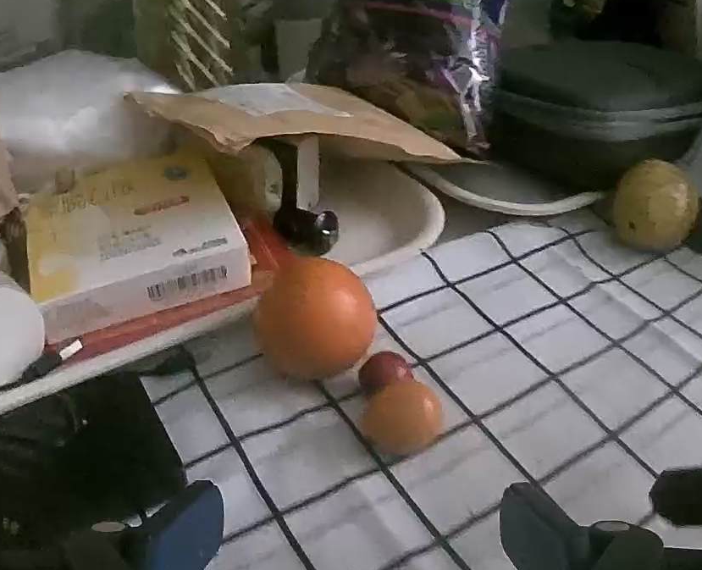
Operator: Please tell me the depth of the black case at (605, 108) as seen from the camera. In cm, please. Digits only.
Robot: 35.7
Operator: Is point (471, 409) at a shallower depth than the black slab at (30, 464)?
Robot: no
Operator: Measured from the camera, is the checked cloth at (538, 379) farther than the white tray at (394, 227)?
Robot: no
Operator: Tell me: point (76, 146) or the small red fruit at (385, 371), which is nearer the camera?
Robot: small red fruit at (385, 371)
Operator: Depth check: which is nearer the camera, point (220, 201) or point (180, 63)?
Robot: point (220, 201)
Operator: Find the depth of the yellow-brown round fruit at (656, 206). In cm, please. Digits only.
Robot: 33.8
